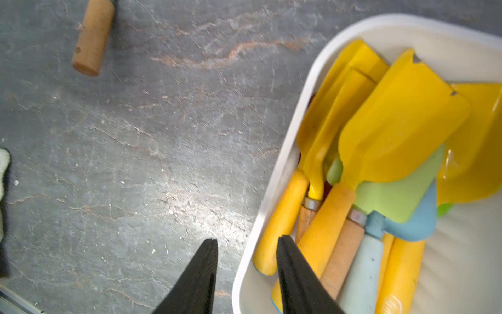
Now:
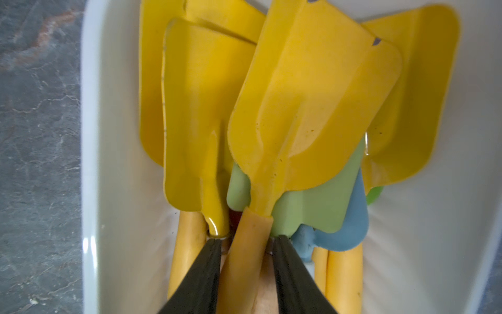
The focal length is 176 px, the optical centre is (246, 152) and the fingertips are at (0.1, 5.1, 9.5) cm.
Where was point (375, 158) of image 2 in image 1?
[451, 181]
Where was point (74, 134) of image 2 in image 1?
[230, 113]
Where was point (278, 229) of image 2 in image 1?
[358, 204]
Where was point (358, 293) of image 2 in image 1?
[414, 280]
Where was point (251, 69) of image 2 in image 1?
[369, 97]
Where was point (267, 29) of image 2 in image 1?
[386, 75]
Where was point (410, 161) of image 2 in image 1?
[480, 188]
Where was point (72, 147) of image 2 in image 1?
[226, 121]
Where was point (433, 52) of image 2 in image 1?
out of view
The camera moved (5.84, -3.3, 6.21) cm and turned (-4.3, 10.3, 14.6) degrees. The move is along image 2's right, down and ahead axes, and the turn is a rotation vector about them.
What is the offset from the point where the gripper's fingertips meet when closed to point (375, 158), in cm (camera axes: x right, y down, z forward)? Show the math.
Match in image 1: (451, 181)
Lens distortion: small, but non-square pixels can throw off triangulation
Depth by eye ≈ 10.9 cm
Right of the camera = (x − centre x) × depth / focal length = (375 − 246) × 10.9 / 176 = 8.0 cm
Down from the camera = (y − centre y) × depth / focal length = (158 − 152) × 10.9 / 176 = 0.4 cm
From the fingertips = (right, down, depth) − fingertips = (8.0, 0.4, 10.9) − (0.1, 5.1, 9.5) = (7.9, -4.7, 1.4) cm
Between the fingers? no
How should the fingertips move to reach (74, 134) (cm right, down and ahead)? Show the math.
Match in image 1: (230, 113)
Lens distortion: small
With the camera's turn undone = (230, 113) rotated by (4.3, -10.3, -14.6) degrees = (185, 107)
Disparity in x = 185 − 74 = 111 px
Pixels from centre = 185 − 246 = -61 px
Depth = (focal length × move right − pixels from centre × move ahead) / disparity = (176 × 5.84 − (-61) × 6.21) / 111 = (1027.84 − (-378.81)) / 111 = 1406.65 / 111 = 12.7 cm
Right of the camera = (x − centre x) × depth / focal length = (74 − 246) × 12.7 / 176 = -12.4 cm
Down from the camera = (y − centre y) × depth / focal length = (134 − 152) × 12.7 / 176 = -1.3 cm
From the fingertips = (right, down, depth) − fingertips = (-12.4, -1.3, 12.7) − (0.1, 5.1, 9.5) = (-12.5, -6.4, 3.2) cm
Between the fingers? no
